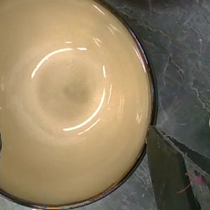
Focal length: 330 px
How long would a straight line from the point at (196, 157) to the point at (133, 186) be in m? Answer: About 0.151m.
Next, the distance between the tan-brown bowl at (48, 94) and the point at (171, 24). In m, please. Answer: About 0.101m.
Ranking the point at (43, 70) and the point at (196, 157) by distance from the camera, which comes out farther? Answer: The point at (43, 70).
